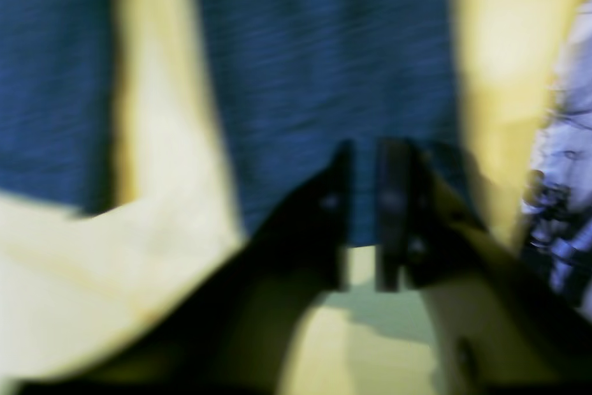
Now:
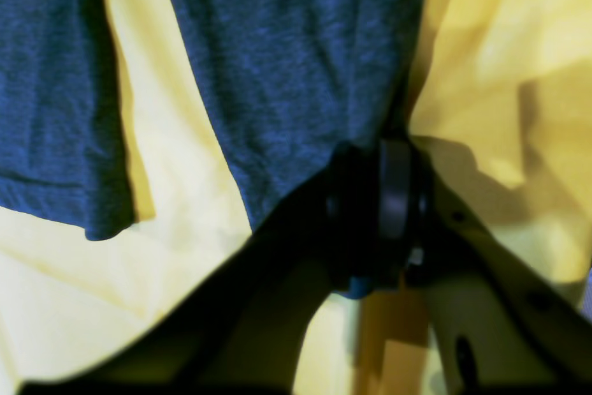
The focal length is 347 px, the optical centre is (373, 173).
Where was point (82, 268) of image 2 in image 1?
[61, 252]
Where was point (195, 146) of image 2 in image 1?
[192, 133]
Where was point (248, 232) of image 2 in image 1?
[236, 212]
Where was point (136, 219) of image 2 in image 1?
[126, 202]
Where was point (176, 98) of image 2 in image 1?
[178, 89]
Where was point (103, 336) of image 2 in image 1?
[75, 322]
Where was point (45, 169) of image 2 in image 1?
[35, 152]
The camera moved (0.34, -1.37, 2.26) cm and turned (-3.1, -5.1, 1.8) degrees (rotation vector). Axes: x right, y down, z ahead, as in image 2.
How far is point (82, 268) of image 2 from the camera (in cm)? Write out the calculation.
Match in image 1: (61, 252)
Lens distortion: small
With the camera's turn undone = (61, 252) rotated by (3.1, 5.1, -1.8) degrees = (118, 236)
Parallax in x = 118 - 82 = 36 px
Pixels from centre = 118 - 373 = -255 px
Depth = (focal length * move right - pixels from centre * move ahead) / parallax = (347 * 0.34 - (-255) * 2.26) / 36 = (117.98 - (-576.3)) / 36 = 694.28 / 36 = 19.3 cm
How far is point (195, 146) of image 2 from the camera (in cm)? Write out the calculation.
Match in image 1: (192, 133)
Lens distortion: small
With the camera's turn undone = (192, 133) rotated by (3.1, 5.1, -1.8) degrees = (227, 121)
Parallax in x = 227 - 195 = 32 px
Pixels from centre = 227 - 373 = -146 px
Depth = (focal length * move right - pixels from centre * move ahead) / parallax = (347 * 0.34 - (-146) * 2.26) / 32 = (117.98 - (-329.96)) / 32 = 447.94 / 32 = 14.0 cm
